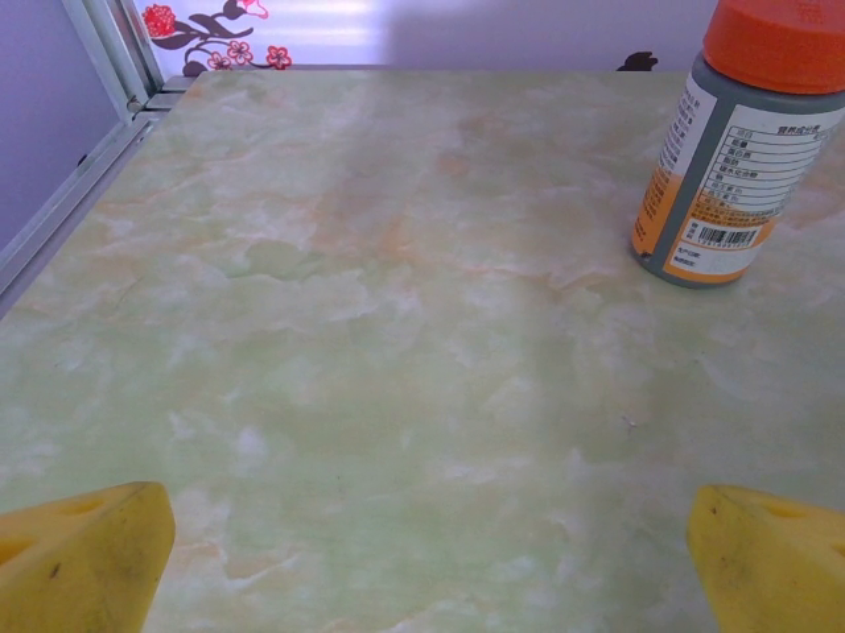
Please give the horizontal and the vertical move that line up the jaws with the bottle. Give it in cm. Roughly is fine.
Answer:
Just 10 centimeters right and 4 centimeters up.
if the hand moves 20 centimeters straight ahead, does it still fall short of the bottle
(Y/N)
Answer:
N
